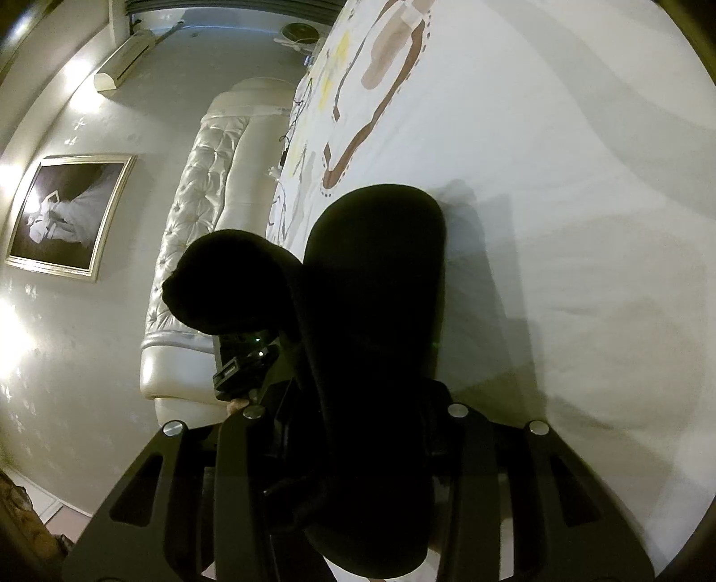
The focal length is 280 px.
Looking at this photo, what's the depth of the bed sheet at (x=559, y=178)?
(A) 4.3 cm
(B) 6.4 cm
B
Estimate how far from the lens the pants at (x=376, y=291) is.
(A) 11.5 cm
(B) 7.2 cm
A
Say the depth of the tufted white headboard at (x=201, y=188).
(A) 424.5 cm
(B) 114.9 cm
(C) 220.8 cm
B
